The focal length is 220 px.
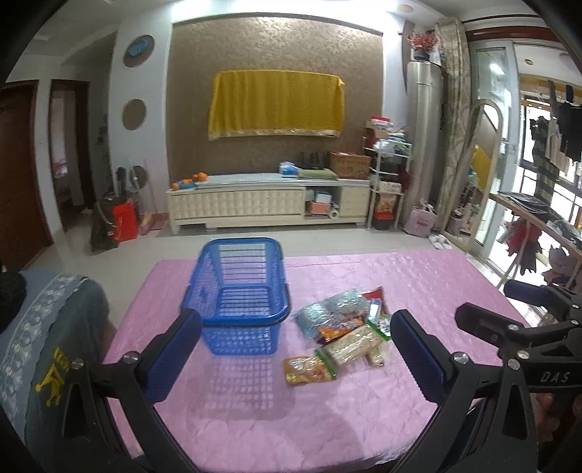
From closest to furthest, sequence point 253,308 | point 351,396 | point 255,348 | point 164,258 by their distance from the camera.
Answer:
point 351,396 → point 255,348 → point 253,308 → point 164,258

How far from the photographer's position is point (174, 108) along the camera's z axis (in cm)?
149.8

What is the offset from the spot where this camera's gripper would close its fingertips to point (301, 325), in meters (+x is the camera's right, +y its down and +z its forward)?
(0.014, 0.135, 0.312)

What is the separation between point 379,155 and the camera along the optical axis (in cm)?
162.7

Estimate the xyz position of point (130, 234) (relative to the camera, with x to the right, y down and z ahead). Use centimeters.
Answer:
(-144.8, -8.1, 157.6)

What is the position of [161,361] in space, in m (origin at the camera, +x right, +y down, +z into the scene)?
(-0.052, 0.046, 0.067)

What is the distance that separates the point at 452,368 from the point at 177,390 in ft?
1.36

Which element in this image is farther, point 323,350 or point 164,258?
point 164,258

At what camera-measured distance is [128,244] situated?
59.80 inches

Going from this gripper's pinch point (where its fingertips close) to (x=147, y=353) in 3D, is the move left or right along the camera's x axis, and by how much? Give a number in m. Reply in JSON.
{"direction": "left", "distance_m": 0.058}

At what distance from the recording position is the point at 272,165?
191.8 cm

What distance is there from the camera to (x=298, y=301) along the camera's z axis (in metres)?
0.53

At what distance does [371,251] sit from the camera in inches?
62.83

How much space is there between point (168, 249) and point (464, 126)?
2.71m

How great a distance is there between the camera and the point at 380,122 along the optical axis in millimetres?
1711

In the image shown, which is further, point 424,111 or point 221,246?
point 424,111

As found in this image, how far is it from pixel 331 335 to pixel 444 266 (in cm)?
54.5

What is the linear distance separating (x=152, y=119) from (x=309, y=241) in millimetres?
1778

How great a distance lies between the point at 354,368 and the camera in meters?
0.36

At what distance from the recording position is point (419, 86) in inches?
53.78

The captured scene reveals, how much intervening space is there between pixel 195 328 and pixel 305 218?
1.76 metres

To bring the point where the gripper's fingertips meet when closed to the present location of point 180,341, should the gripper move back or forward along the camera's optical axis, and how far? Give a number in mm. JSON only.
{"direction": "back", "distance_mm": 46}

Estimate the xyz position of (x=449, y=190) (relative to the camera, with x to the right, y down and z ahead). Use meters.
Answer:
(1.479, -0.509, 1.727)

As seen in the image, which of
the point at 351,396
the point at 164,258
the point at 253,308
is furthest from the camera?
the point at 164,258

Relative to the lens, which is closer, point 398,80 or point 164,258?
point 164,258

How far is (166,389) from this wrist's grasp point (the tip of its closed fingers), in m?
0.09

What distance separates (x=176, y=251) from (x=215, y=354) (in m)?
1.33
